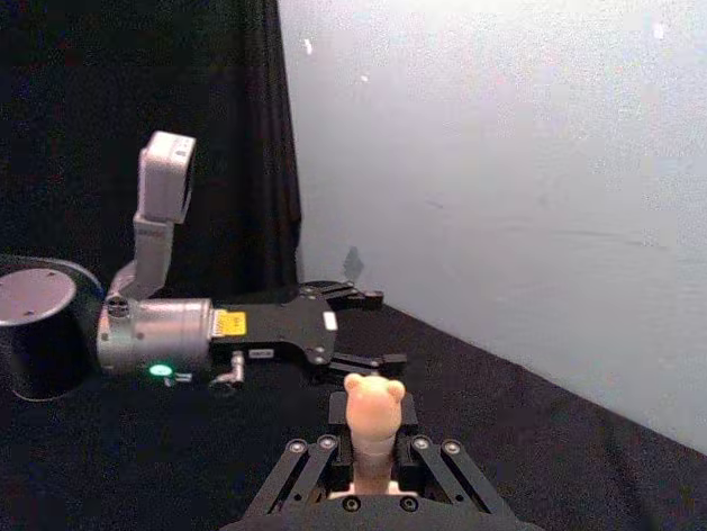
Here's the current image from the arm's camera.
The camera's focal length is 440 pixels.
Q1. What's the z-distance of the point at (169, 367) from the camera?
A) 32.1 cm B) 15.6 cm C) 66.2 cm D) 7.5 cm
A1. A

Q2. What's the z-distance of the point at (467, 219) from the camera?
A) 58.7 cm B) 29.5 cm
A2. A

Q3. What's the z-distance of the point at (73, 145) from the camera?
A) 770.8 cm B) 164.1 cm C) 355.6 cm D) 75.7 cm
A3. D

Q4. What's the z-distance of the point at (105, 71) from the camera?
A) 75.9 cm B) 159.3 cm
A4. A

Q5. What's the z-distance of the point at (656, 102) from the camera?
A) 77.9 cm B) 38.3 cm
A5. B

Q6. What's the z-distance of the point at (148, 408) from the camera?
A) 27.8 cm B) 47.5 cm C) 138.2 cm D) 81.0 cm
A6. B

